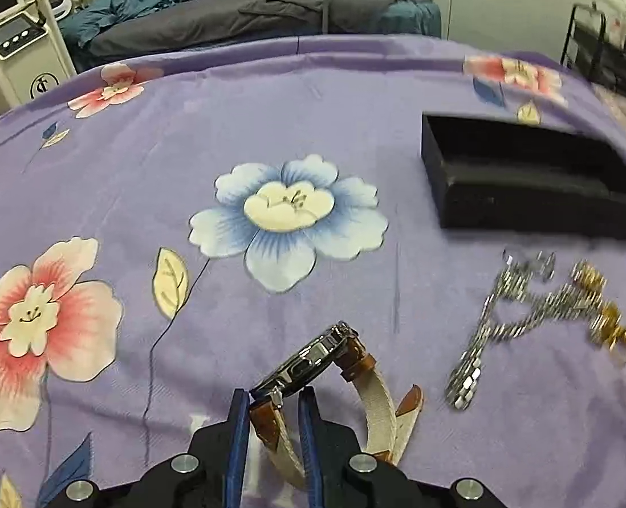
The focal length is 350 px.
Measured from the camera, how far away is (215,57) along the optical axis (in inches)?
18.06

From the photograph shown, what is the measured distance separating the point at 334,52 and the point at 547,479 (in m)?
0.523

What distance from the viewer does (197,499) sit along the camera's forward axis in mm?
57

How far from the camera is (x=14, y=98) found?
0.832 meters

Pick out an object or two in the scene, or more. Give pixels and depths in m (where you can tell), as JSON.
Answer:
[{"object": "purple floral bedspread", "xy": [104, 179], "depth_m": 0.304}, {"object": "steel-cased wristwatch", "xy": [322, 361]}]

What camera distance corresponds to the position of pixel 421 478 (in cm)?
12.9

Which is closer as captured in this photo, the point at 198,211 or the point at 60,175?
the point at 198,211

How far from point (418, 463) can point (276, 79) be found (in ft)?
1.462

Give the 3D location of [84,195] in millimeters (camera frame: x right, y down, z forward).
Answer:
(-221, -67, 289)

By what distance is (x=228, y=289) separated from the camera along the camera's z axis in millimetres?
208

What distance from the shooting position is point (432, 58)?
400mm

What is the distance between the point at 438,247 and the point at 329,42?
1.261 feet

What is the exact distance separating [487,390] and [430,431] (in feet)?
0.126

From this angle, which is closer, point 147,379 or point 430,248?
point 147,379

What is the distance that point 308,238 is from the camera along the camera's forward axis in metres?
0.233

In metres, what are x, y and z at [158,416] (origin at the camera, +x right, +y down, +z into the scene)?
(-0.078, 0.081, 0.150)

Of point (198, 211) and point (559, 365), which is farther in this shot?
point (198, 211)

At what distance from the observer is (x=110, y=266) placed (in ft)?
0.733
